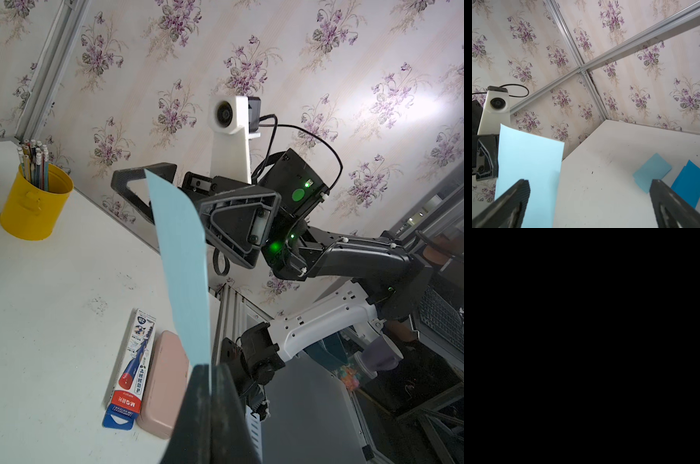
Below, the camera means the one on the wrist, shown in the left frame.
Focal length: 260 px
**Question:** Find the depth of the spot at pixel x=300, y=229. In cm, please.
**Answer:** 33.9 centimeters

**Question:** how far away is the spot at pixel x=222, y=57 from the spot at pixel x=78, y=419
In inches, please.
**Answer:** 30.5 inches

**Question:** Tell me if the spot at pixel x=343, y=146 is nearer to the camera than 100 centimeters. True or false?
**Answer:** True

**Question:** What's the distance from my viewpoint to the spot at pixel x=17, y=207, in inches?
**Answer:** 17.7 inches

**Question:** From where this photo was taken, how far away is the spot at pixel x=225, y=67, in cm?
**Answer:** 68.9 centimeters

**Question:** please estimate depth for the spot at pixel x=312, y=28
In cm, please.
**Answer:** 66.3 centimeters

